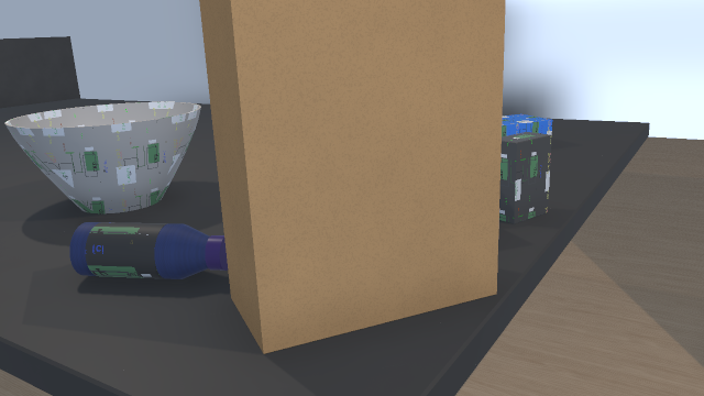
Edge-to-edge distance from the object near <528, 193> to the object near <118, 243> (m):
0.284
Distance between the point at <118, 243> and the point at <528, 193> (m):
0.407
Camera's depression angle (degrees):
16
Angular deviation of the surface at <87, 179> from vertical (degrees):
31
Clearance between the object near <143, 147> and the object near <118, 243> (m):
0.136
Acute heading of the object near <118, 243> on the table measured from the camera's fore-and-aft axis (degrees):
79
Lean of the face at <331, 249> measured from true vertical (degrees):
0
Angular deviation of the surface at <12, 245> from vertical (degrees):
90
